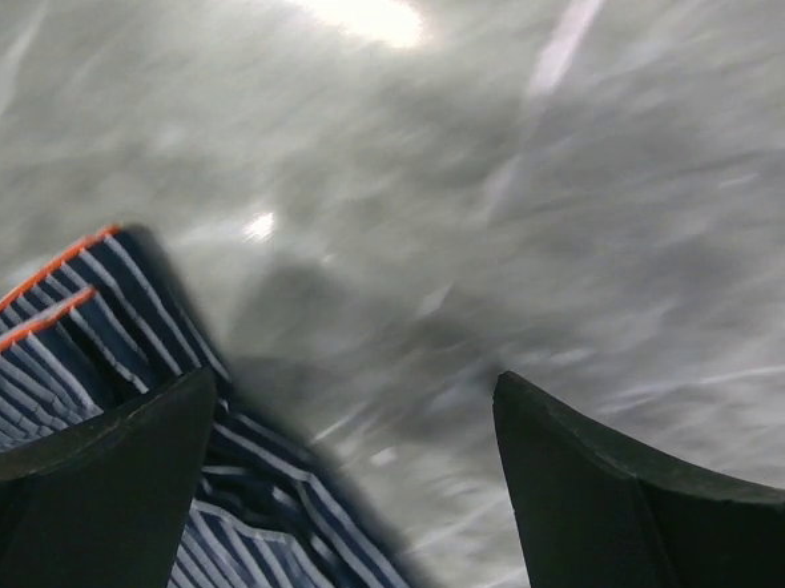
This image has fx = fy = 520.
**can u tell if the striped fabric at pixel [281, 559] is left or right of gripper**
left

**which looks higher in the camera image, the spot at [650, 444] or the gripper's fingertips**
the gripper's fingertips

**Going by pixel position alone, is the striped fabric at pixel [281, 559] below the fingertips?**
yes

